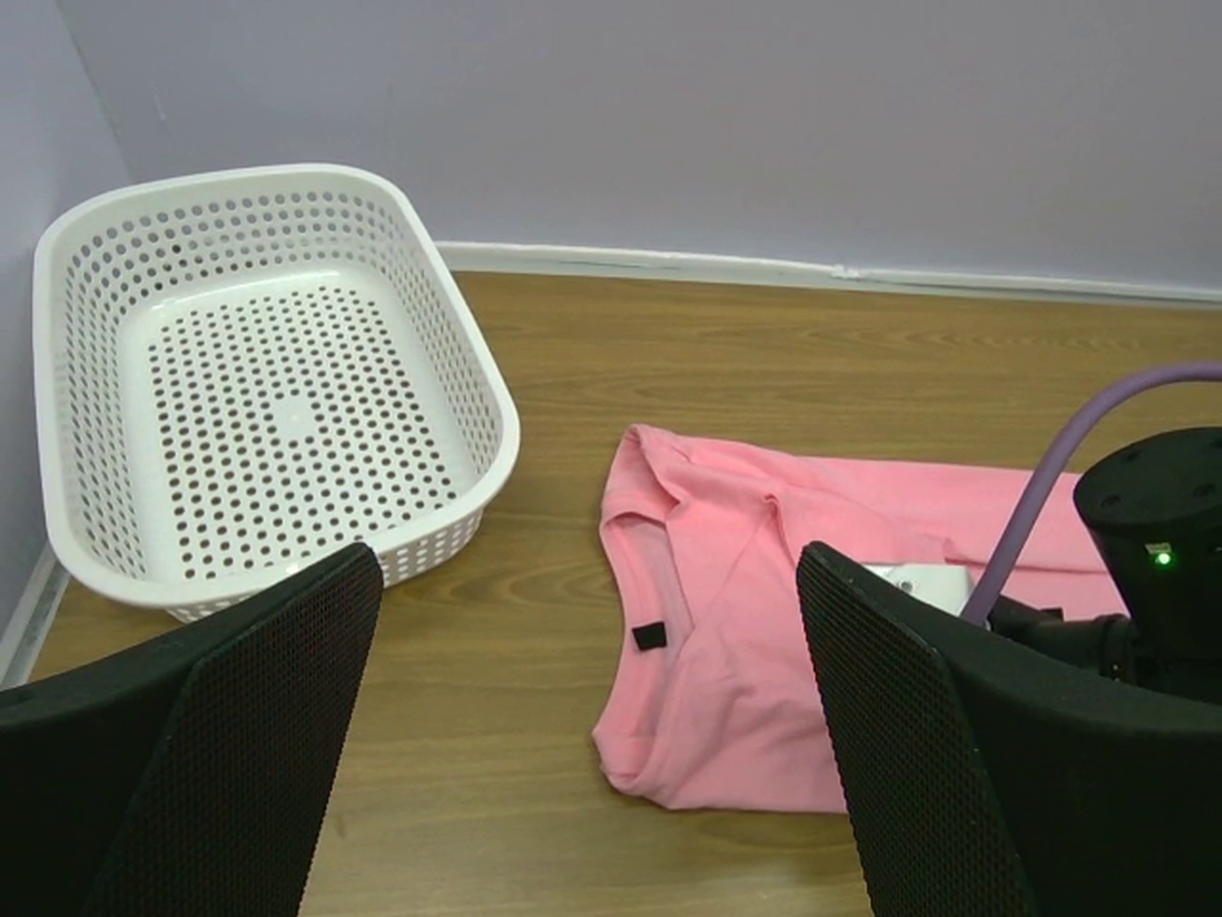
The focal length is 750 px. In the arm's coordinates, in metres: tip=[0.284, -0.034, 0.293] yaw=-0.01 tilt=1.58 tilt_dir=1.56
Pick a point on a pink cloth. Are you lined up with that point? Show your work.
Pink cloth: pixel (711, 725)
Going straight down, the gripper lands at: (537, 870)
Gap right in the image ≈ 0.092 m
Gap up in the image ≈ 0.076 m
Image right, in the arm's axes = (cos(yaw), sin(yaw)) = (cos(-0.01), sin(-0.01)) = (1.000, -0.010)
Image up, in the arm's axes = (-sin(yaw), cos(yaw)) = (0.010, 1.000)
Move = gap right * image right + gap up * image up = 0.092 * (1.000, -0.010) + 0.076 * (0.010, 1.000) = (0.093, 0.075) m
New position = tip + move = (0.284, -0.034) + (0.093, 0.075) = (0.377, 0.041) m
Length of the move = sqrt(0.093^2 + 0.075^2) = 0.119 m
Lined up (within 0.02 m)? 0.119 >= 0.02, so no
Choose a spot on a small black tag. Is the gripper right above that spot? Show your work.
Small black tag: pixel (652, 635)
Going straight down, the gripper lands at: (537, 870)
Gap right in the image ≈ 0.061 m
Gap up in the image ≈ 0.129 m
Image right, in the arm's axes = (cos(yaw), sin(yaw)) = (cos(-0.01), sin(-0.01)) = (1.000, -0.010)
Image up, in the arm's axes = (-sin(yaw), cos(yaw)) = (0.010, 1.000)
Move = gap right * image right + gap up * image up = 0.061 * (1.000, -0.010) + 0.129 * (0.010, 1.000) = (0.062, 0.128) m
New position = tip + move = (0.284, -0.034) + (0.062, 0.128) = (0.346, 0.094) m
Length of the move = sqrt(0.062^2 + 0.128^2) = 0.142 m
Lined up (within 0.02 m)? 0.142 >= 0.02, so no
